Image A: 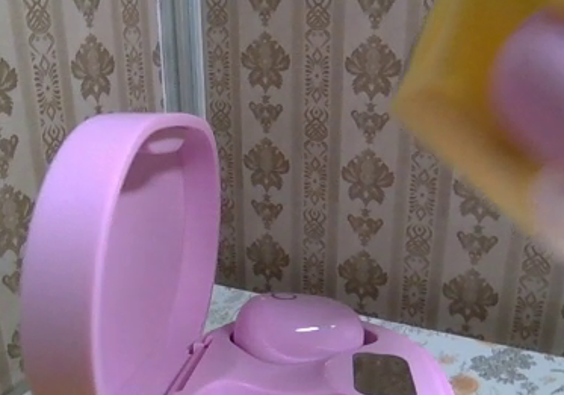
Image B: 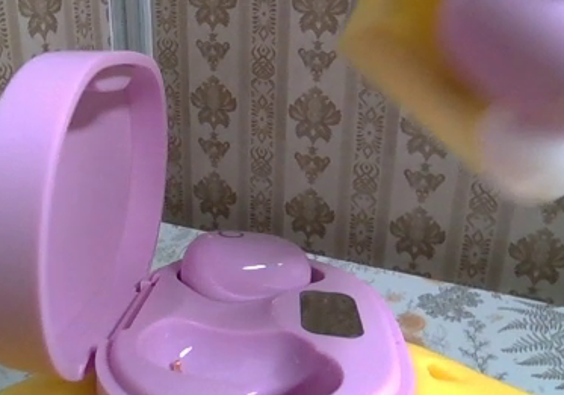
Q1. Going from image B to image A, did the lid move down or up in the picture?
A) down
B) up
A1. A

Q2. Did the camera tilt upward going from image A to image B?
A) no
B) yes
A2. A

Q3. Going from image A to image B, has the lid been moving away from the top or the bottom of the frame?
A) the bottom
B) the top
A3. A

